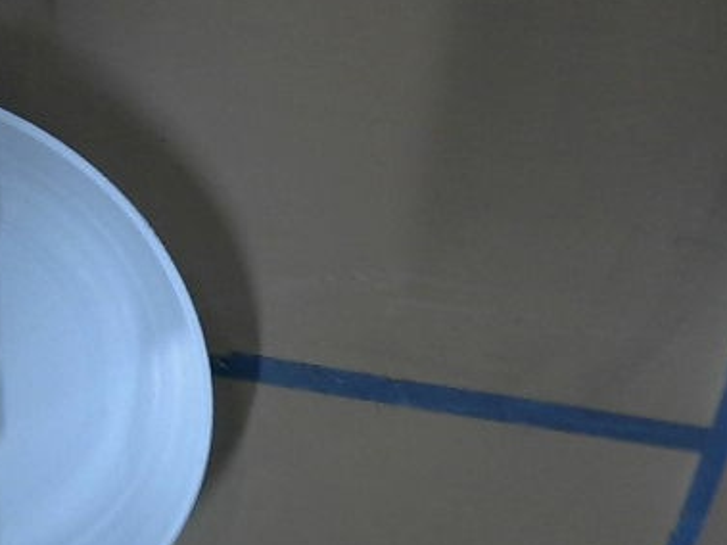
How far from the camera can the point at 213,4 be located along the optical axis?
0.264 m

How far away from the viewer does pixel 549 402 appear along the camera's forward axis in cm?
31.2

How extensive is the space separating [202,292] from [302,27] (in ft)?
0.295

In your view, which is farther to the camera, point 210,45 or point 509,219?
point 509,219

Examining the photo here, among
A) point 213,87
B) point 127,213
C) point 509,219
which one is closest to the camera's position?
point 127,213

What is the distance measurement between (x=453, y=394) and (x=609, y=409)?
54mm

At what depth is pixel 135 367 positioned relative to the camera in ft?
0.943

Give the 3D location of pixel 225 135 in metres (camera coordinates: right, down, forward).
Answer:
(-0.043, -0.043, 0.275)

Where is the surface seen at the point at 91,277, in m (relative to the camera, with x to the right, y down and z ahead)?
(-0.087, 0.002, 0.278)

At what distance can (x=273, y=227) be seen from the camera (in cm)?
28.5

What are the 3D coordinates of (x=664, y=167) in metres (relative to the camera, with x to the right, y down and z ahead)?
(0.095, -0.033, 0.291)

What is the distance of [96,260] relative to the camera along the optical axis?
27.5 centimetres

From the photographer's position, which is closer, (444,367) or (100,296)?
(100,296)

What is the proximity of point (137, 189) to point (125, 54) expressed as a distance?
0.041 m

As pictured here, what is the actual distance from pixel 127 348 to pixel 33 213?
0.172 feet

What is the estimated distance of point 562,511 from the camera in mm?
325

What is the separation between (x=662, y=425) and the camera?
31.8 centimetres

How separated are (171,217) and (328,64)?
69 mm

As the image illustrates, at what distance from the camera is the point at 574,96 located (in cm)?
28.2

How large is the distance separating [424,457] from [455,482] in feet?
0.049

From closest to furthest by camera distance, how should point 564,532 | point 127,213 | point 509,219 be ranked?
point 127,213 → point 509,219 → point 564,532

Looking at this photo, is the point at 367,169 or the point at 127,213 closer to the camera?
the point at 127,213

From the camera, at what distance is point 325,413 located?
0.306 metres
